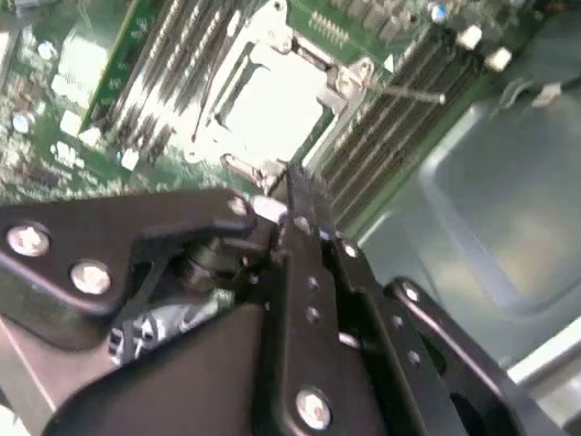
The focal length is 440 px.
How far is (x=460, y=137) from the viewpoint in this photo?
253 mm

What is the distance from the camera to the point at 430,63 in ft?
0.771

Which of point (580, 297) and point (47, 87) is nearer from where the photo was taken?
point (580, 297)

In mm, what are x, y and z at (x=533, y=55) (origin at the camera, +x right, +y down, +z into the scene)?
(122, -82, 226)

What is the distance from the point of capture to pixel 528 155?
0.200 meters

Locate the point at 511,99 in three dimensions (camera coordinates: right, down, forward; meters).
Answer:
(0.111, -0.060, 0.224)

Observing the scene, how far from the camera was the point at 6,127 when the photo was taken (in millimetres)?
244

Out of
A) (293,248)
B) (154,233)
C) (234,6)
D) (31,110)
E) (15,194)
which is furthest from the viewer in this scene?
(15,194)

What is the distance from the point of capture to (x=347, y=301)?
10.5 centimetres

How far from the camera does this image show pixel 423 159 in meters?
0.265

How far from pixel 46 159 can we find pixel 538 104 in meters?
0.268

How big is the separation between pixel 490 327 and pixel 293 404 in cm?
13.3

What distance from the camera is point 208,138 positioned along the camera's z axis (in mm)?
248

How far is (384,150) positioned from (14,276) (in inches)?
8.90

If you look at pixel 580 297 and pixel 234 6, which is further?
pixel 234 6

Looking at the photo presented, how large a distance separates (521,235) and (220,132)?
157mm

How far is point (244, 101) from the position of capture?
0.235 meters

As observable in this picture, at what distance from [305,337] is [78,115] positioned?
0.223 metres

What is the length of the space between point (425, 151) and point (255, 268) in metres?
0.181

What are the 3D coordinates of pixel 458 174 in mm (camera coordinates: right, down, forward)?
(90, -23, 239)

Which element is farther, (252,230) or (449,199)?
(449,199)

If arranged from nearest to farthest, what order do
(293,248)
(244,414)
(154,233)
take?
(244,414) < (154,233) < (293,248)

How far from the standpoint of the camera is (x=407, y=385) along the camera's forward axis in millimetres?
76
